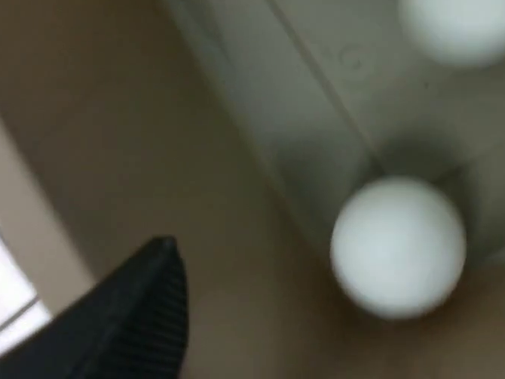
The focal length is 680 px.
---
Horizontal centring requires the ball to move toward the left.
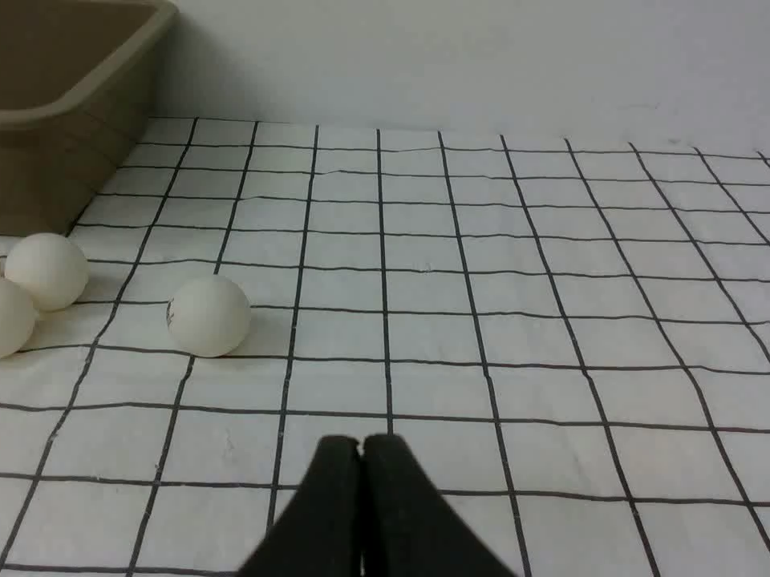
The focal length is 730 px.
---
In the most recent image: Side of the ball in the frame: left.
